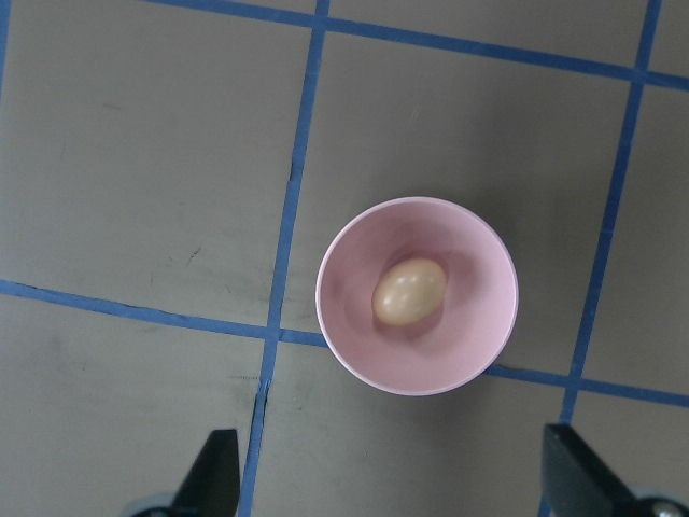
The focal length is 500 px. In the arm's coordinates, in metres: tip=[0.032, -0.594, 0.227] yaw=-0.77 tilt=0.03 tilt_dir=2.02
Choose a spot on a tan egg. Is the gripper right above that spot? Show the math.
Tan egg: pixel (410, 291)
Spot straight below the gripper: (372, 310)
Error right in the picture ≈ 0.027 m
Error up in the picture ≈ 0.015 m
Picture right, in the arm's axes = (cos(yaw), sin(yaw)) = (cos(-0.77), sin(-0.77)) = (0.718, -0.696)
Picture up, in the arm's axes = (-sin(yaw), cos(yaw)) = (0.696, 0.718)
Move = error right × picture right + error up × picture up = 0.027 × (0.718, -0.696) + 0.015 × (0.696, 0.718) = (0.030, -0.008) m
Target = tip + move = (0.032, -0.594) + (0.030, -0.008) = (0.062, -0.602) m
Length of the move = √(0.030² + (-0.008)²) = 0.031 m
Lined up (within 0.02 m)? 0.031 ≥ 0.02, so no
